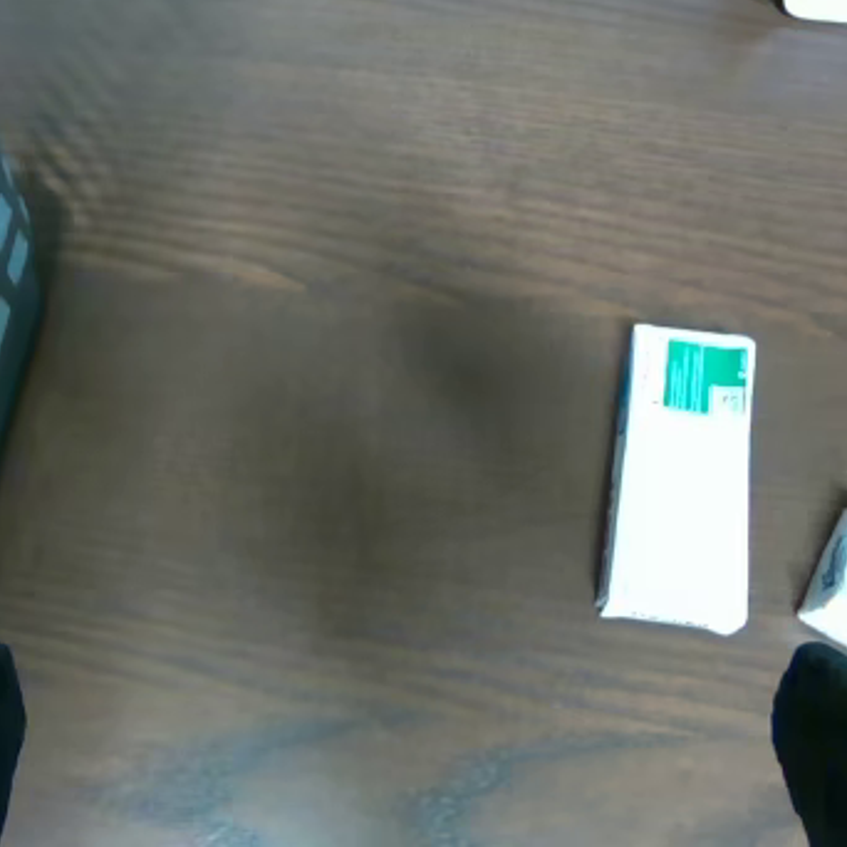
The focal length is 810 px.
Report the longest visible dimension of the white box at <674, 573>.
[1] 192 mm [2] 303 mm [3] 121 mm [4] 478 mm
3
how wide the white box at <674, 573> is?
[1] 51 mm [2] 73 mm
1
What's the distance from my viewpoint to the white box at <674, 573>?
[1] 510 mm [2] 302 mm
2
